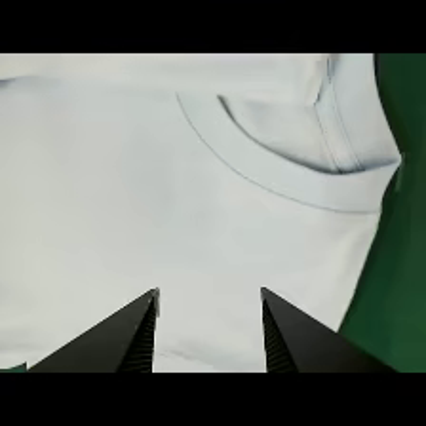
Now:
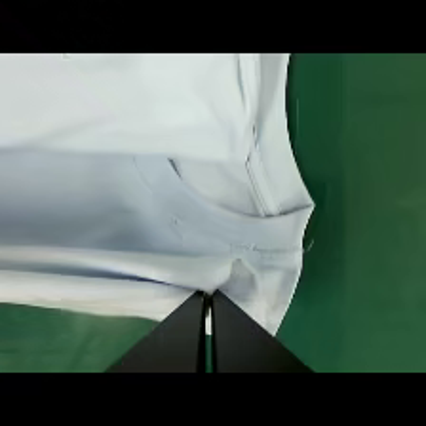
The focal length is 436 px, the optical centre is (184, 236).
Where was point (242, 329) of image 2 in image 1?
on the gripper
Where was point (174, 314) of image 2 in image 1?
on the gripper
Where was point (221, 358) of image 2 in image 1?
on the gripper
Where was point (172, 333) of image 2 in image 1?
on the gripper
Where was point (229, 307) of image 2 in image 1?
on the gripper
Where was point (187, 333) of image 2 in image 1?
on the gripper
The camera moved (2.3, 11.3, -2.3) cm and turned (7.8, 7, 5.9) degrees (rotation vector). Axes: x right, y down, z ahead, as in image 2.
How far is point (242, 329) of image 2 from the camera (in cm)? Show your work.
Same point in image 1: it moves with the camera, so can't triangulate
Estimated depth ≈ 12.6 cm
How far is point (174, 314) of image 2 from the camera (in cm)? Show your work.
Same point in image 1: it moves with the camera, so can't triangulate
Estimated depth ≈ 14.0 cm
